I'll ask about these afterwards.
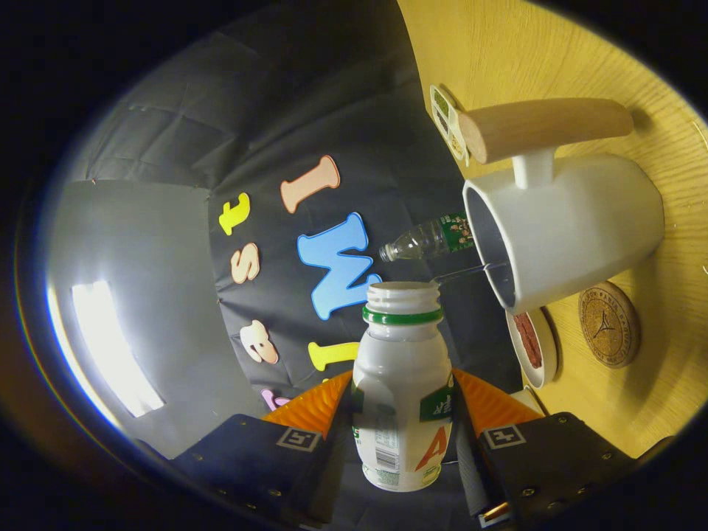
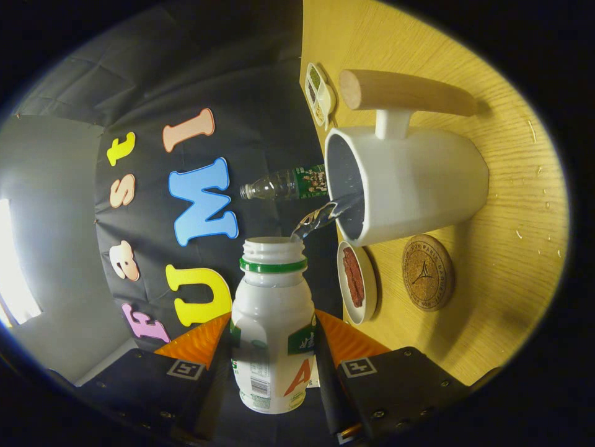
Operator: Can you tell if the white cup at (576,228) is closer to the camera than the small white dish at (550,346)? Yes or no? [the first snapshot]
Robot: yes
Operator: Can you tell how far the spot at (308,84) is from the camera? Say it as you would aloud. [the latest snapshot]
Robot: seventeen inches
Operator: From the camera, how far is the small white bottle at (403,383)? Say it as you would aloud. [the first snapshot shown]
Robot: four inches
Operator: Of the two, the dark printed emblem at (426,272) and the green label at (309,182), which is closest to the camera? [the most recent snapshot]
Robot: the dark printed emblem
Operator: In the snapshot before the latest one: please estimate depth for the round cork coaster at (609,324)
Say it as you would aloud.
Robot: four inches
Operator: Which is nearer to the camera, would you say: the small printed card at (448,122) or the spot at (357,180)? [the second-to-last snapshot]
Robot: the small printed card at (448,122)
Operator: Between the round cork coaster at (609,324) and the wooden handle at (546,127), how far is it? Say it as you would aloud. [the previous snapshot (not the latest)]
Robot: six inches
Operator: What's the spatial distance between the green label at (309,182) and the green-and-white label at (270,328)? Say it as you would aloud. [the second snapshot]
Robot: ten inches
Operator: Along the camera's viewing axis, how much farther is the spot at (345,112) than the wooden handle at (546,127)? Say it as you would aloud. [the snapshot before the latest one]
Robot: thirty-two inches
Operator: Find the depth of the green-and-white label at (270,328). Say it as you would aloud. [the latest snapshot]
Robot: four inches
